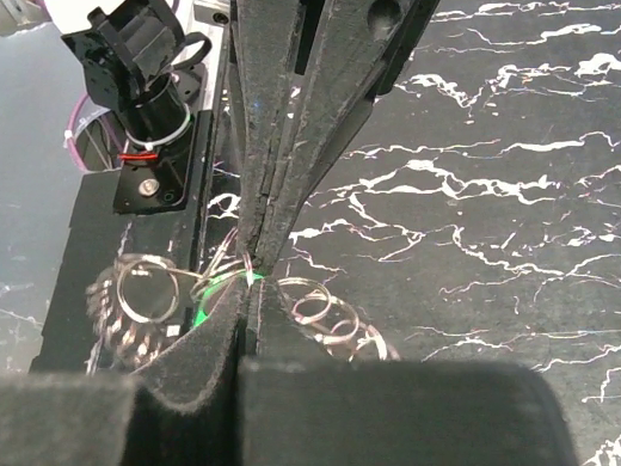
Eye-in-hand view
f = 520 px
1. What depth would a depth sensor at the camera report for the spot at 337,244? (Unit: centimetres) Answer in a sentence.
The depth is 40.8 cm.
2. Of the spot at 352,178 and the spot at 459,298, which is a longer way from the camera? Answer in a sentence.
The spot at 352,178 is deeper.
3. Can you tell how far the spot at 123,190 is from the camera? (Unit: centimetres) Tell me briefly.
Around 47.0 cm.
